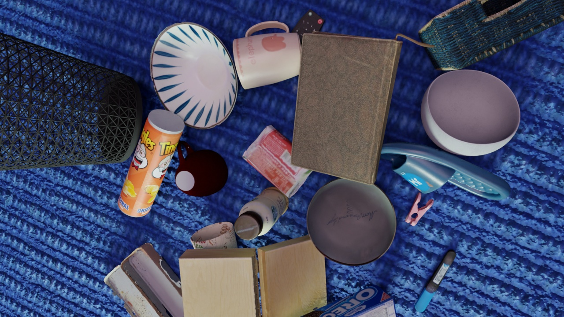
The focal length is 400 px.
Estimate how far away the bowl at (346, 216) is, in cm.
68.6
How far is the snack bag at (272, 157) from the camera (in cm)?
71.3
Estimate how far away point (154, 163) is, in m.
0.704
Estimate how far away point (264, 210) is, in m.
0.640
